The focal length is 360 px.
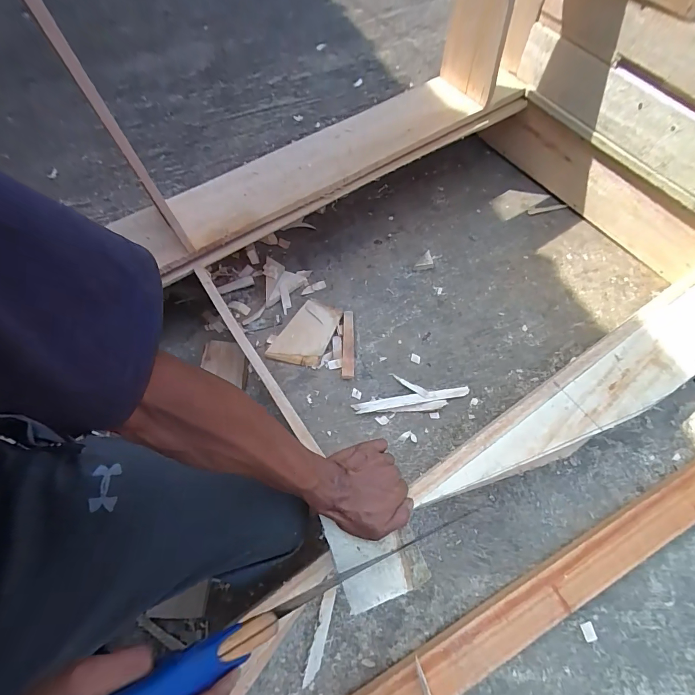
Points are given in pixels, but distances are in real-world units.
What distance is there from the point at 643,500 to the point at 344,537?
20.05 inches

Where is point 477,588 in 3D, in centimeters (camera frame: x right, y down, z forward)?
(20.4, 37.8, 56.9)

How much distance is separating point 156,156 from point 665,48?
107.0cm

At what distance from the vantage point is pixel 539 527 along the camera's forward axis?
0.603m

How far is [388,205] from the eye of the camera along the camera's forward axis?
0.909m

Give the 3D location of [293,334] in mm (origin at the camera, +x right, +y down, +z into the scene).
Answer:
(-110, -26, 744)

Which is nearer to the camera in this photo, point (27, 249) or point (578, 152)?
point (27, 249)

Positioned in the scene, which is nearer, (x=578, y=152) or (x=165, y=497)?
(x=165, y=497)

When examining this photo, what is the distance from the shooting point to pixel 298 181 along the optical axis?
68.5 centimetres

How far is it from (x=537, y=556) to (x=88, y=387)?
0.668 metres

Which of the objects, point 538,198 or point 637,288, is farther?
point 538,198

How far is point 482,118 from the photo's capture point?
78.3 cm

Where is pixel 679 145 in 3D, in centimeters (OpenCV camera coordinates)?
(60.0, -36.4, 65.5)

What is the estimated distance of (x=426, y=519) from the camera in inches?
24.26

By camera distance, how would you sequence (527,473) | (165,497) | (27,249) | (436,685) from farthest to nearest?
1. (527,473)
2. (436,685)
3. (165,497)
4. (27,249)

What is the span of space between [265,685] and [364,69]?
1.465 metres

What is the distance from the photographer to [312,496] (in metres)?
0.392

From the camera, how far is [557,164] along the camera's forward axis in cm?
85.2

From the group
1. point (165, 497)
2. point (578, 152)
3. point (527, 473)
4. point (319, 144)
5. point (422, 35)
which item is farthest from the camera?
point (422, 35)

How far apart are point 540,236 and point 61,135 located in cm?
125.9

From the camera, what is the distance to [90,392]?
0.216 metres

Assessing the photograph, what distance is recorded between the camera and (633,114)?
26.81 inches

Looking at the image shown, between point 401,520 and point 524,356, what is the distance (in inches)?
17.96
